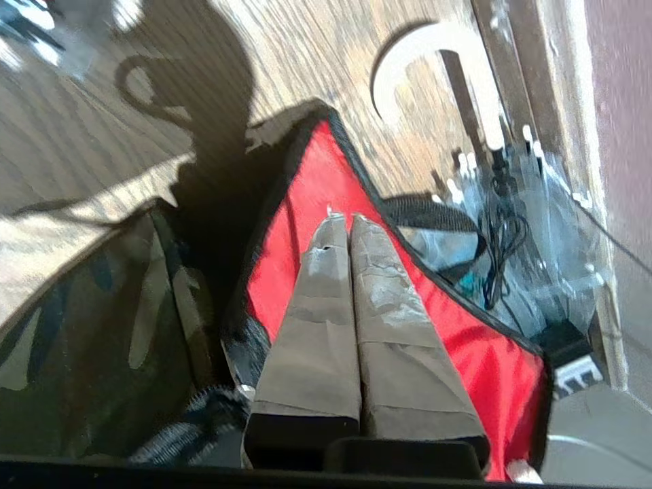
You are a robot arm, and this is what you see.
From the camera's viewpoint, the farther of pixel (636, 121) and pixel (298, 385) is pixel (636, 121).
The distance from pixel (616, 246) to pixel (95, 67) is 45 cm.
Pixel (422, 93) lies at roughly 34 cm from the camera.
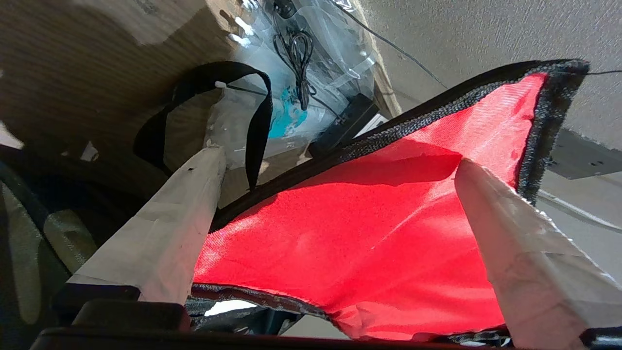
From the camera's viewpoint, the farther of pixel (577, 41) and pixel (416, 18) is pixel (416, 18).
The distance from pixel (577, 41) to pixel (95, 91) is 37 cm.
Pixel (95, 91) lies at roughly 25 cm from the camera.
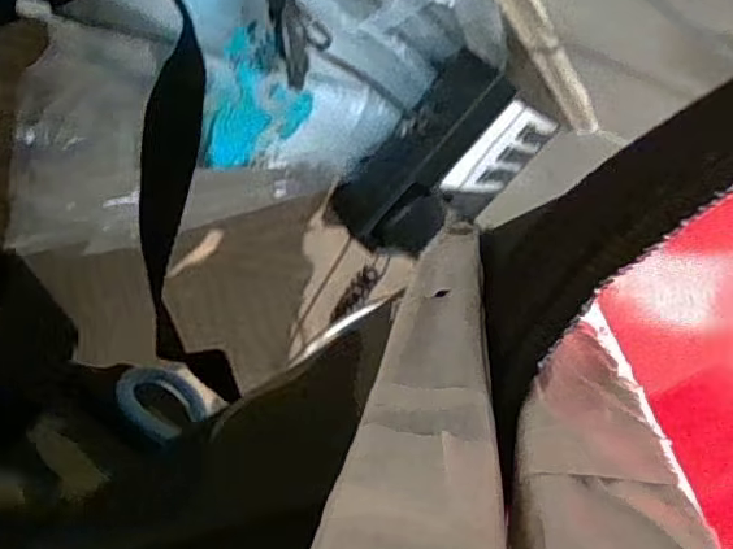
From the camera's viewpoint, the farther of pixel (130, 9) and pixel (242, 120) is pixel (242, 120).
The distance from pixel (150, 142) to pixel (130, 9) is 6 cm.
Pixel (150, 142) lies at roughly 40 cm from the camera.
